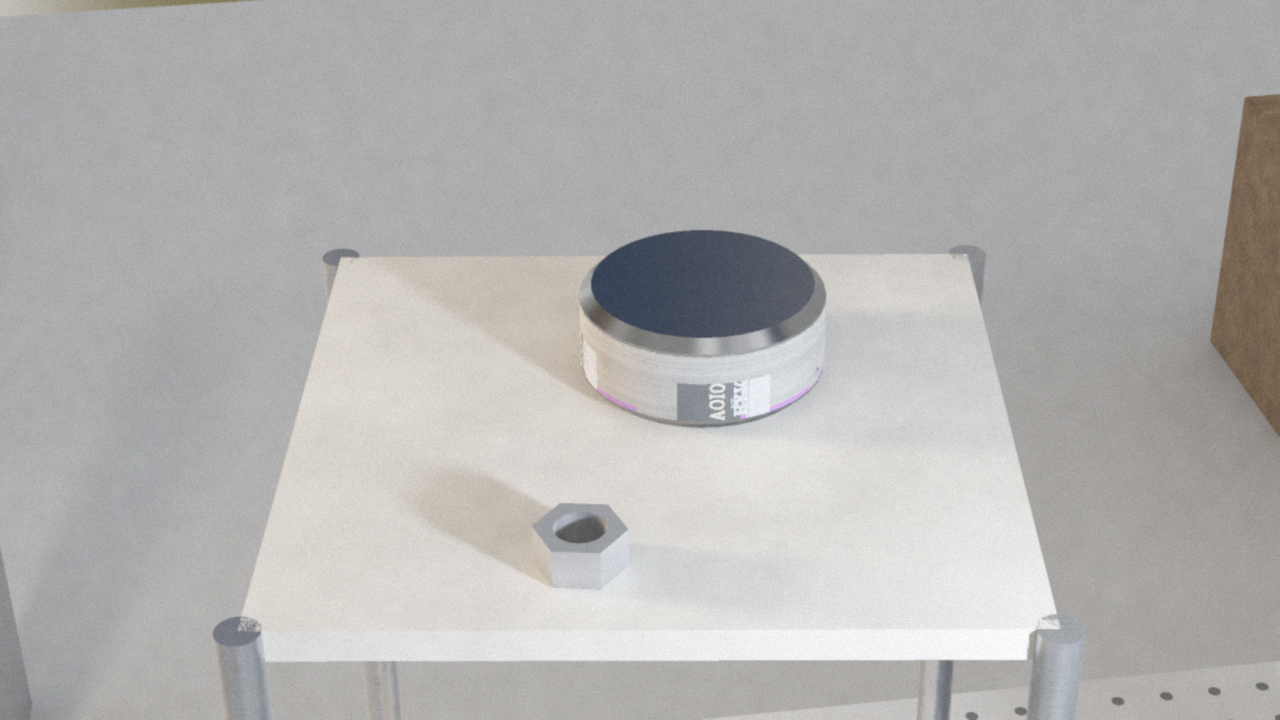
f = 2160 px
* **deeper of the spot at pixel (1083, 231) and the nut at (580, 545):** spot at pixel (1083, 231)
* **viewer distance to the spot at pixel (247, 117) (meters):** 4.65
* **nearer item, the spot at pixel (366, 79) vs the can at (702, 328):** can at (702, 328)
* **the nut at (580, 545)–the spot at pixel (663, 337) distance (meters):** 0.09
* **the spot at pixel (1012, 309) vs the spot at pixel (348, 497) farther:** spot at pixel (1012, 309)
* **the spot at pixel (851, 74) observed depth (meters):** 4.80
